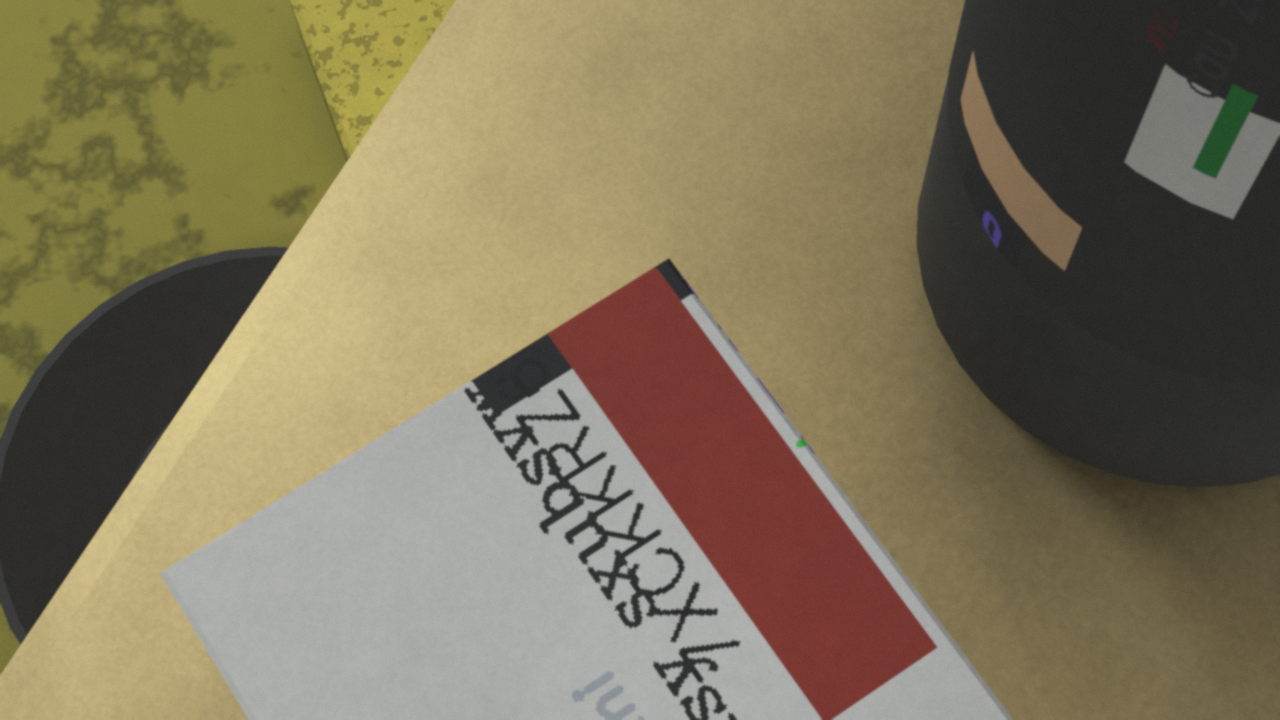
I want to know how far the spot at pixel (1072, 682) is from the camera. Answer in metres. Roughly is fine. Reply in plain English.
Depth: 0.30 metres.
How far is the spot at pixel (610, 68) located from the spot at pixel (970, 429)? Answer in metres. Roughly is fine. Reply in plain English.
They're about 0.08 metres apart.
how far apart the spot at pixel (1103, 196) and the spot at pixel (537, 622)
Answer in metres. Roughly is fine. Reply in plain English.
Roughly 0.09 metres in a straight line.
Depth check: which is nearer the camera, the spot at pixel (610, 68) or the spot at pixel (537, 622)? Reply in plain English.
The closer one is the spot at pixel (537, 622).
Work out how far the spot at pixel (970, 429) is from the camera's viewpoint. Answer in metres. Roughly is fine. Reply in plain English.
It's about 0.31 metres away.
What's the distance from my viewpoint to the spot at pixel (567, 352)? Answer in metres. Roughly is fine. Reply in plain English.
About 0.28 metres from the camera.
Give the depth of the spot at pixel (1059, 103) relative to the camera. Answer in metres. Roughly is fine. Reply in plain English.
0.24 metres.
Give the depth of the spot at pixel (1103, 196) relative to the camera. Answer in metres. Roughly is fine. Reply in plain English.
Depth: 0.24 metres.
